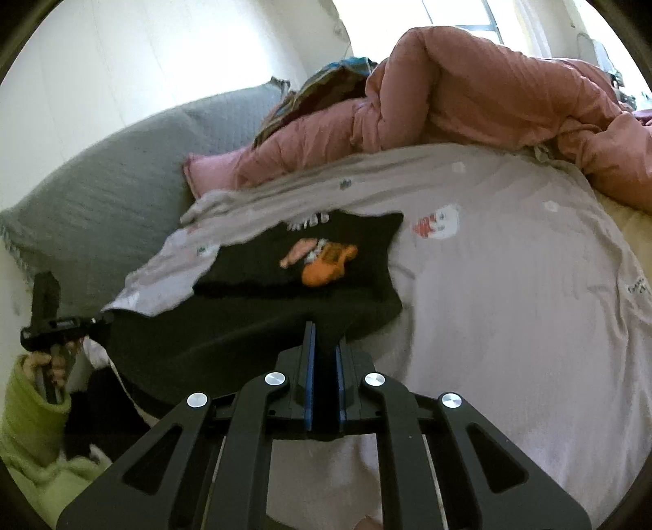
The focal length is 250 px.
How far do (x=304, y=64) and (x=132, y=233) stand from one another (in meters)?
2.771

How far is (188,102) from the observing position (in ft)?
3.475

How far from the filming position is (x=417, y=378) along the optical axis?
0.188m

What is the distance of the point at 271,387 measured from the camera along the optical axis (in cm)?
7.2

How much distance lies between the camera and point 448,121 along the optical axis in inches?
20.64

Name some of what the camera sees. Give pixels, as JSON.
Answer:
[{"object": "green sleeve", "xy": [29, 412]}, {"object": "shirt", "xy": [253, 321]}]

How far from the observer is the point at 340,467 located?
0.491 ft

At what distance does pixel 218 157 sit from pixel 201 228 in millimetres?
429

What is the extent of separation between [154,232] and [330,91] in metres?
0.840

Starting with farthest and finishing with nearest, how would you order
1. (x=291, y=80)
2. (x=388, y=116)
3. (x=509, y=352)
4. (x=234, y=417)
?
(x=291, y=80), (x=388, y=116), (x=509, y=352), (x=234, y=417)

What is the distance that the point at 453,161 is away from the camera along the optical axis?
1.611 ft

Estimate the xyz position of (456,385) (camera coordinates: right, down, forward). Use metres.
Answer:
(0.109, 0.096, 0.168)

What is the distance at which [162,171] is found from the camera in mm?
867

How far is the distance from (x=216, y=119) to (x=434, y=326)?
4.754ft

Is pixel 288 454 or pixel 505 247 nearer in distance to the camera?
pixel 288 454

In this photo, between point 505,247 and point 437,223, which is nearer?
point 505,247

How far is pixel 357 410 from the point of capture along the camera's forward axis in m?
0.067

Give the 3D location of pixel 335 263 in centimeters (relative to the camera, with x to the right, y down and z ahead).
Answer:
(1.6, -0.7, 34.7)
